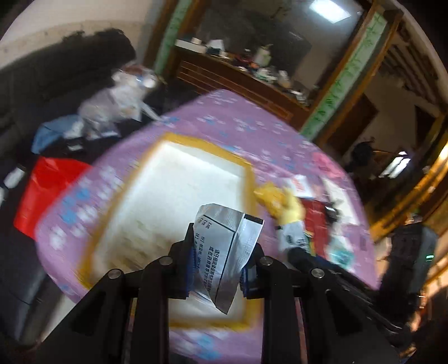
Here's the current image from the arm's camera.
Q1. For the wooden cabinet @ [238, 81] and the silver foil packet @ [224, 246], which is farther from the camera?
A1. It's the wooden cabinet.

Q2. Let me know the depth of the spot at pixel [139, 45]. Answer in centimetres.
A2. About 107.4 centimetres from the camera.

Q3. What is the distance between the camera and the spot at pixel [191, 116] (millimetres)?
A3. About 428 millimetres.

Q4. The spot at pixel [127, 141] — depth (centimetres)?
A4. That's 28.4 centimetres.

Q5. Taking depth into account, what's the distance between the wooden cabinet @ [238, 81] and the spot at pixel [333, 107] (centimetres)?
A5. It comes to 84.7 centimetres.

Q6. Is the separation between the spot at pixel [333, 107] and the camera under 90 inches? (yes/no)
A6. yes

